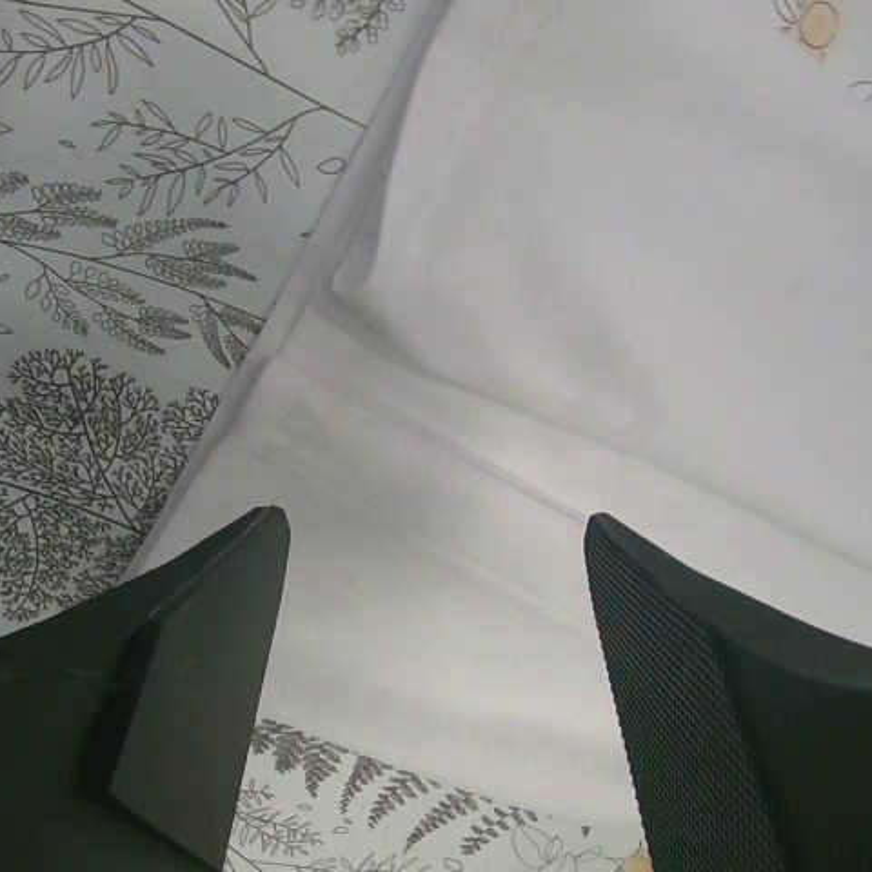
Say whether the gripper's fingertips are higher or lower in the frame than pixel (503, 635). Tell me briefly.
The gripper's fingertips are higher in the frame.

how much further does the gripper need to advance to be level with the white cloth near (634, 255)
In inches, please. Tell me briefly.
Estimated 3.1 inches.

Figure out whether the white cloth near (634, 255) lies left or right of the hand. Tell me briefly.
From what I can see, right.

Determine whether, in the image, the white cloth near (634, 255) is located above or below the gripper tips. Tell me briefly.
In the image, the white cloth near (634, 255) is above the gripper tips.

